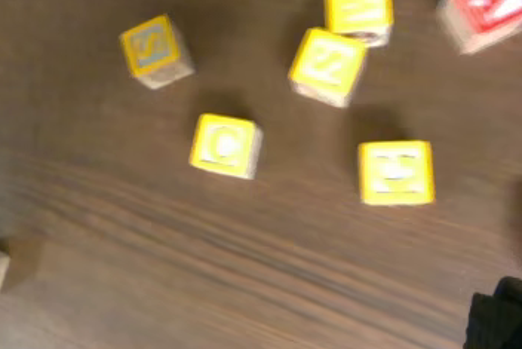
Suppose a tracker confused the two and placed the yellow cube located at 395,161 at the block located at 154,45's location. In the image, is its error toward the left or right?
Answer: left
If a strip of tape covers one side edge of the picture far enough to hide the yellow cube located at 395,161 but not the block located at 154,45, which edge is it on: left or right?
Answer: right
